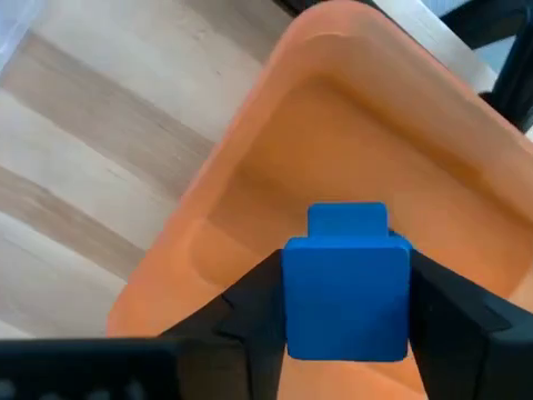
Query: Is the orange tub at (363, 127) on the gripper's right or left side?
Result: It's right for the orange tub at (363, 127).
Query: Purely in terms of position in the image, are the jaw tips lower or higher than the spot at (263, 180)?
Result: In the image, the jaw tips appear lower than the spot at (263, 180).
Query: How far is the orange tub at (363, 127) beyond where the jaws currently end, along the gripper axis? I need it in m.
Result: Roughly 0.080 metres ahead of the tips.
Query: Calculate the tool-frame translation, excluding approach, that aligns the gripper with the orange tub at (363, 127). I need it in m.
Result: Shift 0.014 metres to the right and 0.028 metres up.
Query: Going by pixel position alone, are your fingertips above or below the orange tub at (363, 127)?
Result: The fingertips appear below the orange tub at (363, 127) in the photo.
